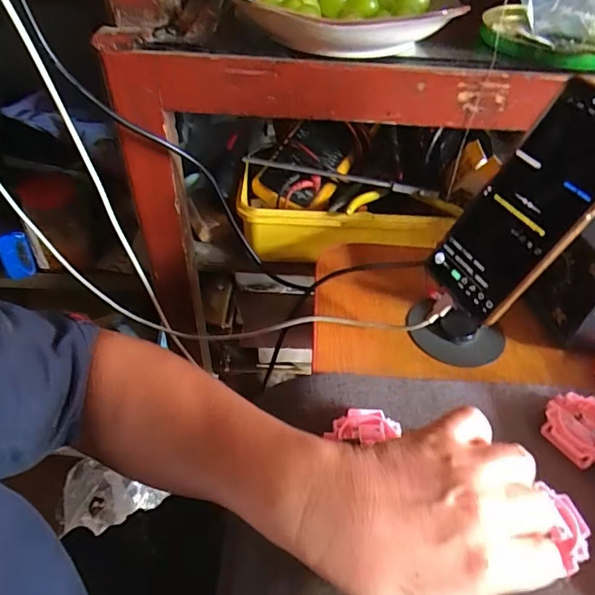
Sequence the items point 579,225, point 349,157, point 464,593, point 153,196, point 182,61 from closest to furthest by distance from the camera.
point 464,593
point 579,225
point 182,61
point 153,196
point 349,157

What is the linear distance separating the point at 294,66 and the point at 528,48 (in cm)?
19.9

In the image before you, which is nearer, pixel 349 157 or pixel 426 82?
pixel 426 82

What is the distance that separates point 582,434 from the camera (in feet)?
1.105

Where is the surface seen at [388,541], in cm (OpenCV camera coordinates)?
(4.1, 11.1, 22.0)

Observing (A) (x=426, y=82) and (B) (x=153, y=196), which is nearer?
(A) (x=426, y=82)

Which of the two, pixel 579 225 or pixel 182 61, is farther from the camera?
pixel 182 61

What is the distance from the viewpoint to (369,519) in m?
0.224

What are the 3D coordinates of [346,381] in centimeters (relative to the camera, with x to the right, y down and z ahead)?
(3.8, 6.5, 37.3)

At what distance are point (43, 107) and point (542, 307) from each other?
71.6 cm

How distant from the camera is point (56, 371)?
11.47 inches

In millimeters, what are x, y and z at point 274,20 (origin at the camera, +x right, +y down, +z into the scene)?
(-16, -200, 352)

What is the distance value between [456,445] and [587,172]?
0.648 feet

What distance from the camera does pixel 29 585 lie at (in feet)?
0.855

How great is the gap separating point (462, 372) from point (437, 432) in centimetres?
14.0

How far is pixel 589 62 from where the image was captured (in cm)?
39.3

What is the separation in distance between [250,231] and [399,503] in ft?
1.210

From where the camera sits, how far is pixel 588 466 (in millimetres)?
330

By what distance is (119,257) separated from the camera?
2.296 ft

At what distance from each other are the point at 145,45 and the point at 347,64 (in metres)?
0.165

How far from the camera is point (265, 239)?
1.796 ft

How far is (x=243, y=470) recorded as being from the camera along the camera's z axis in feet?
0.838

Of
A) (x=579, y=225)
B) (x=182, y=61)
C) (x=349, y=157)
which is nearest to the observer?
(x=579, y=225)
